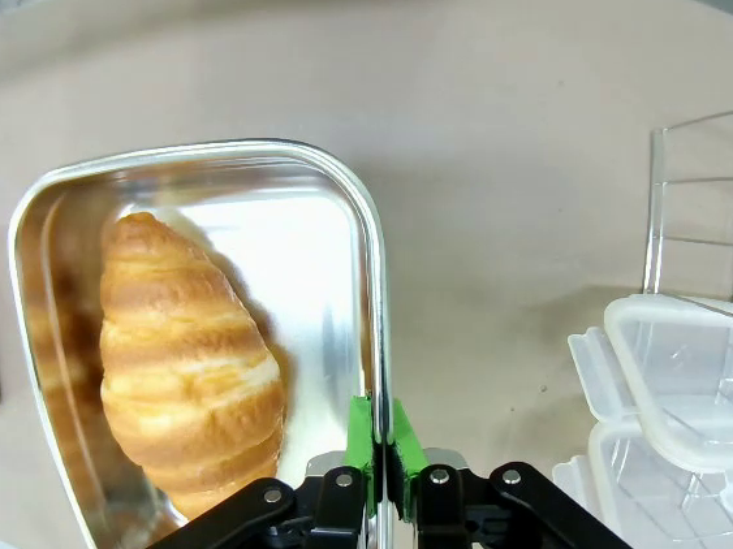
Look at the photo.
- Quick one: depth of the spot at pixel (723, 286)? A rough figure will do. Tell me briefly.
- About 28 cm.
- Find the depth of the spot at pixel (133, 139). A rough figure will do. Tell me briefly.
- Roughly 31 cm.
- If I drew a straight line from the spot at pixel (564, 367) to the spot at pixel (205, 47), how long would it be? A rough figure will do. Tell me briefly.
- Around 34 cm, point to point.
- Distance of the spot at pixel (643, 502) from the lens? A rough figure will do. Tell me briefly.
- 31 cm.
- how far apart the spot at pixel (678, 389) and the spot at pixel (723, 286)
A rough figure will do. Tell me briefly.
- 8 cm
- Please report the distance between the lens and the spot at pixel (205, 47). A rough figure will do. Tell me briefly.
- 30 cm or so.
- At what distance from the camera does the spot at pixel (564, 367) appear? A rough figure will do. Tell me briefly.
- Estimated at 30 cm.
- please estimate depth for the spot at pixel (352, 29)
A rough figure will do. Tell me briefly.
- The spot at pixel (352, 29) sits about 29 cm away.
